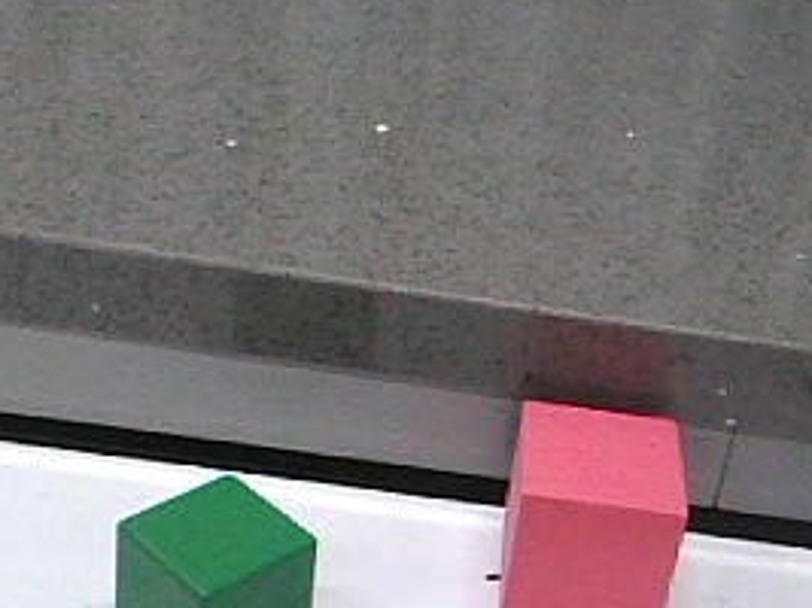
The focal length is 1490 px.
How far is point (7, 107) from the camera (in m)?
0.660
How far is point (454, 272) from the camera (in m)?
0.581
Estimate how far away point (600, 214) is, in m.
0.644
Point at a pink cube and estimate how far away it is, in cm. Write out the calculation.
Position in the image: (597, 500)
Edge pixels: (510, 511), (682, 533)
Apparent span = √((682 - 510)² + (533 - 511)²) = 173 px
True span ≈ 6.0 cm
Depth = focal length · true span / apparent span = 1490 · 6.0 / 173 = 51.7 cm
